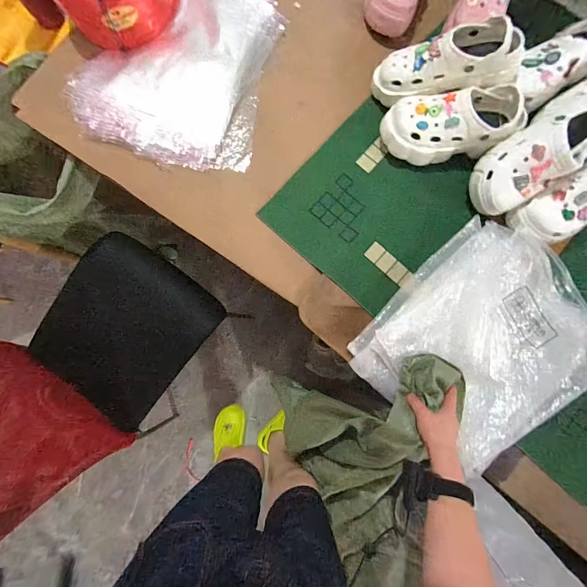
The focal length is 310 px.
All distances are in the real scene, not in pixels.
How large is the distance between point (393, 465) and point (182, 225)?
651 mm

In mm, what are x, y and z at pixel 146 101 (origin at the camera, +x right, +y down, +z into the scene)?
(-311, -407, 652)

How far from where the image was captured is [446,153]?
0.647 m

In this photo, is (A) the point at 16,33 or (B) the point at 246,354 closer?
(A) the point at 16,33

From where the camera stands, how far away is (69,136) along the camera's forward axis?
2.359 feet

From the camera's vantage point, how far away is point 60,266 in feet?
4.381

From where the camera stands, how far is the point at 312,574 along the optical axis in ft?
1.680

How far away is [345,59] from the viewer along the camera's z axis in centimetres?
71.7

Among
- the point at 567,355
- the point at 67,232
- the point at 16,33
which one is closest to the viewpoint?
the point at 567,355

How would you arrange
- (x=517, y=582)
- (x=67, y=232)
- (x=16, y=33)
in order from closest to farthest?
(x=517, y=582) < (x=16, y=33) < (x=67, y=232)

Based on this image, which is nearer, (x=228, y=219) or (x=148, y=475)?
(x=228, y=219)

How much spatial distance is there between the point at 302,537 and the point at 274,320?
0.828 meters

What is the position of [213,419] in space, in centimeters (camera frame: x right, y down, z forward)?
(-33.8, 53.5, 130.7)

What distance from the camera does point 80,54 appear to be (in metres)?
0.767

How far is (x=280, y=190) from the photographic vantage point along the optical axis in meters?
0.683

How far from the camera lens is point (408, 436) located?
54.9cm

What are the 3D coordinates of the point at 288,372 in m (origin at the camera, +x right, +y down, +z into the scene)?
(-0.022, 0.329, 1.290)

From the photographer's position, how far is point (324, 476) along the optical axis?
797 millimetres

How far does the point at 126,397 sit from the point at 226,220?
63.6 centimetres

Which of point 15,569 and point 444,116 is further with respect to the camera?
point 15,569

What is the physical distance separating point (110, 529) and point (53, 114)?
150.1 centimetres

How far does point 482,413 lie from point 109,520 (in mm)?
1483

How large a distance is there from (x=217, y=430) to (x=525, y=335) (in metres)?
1.084
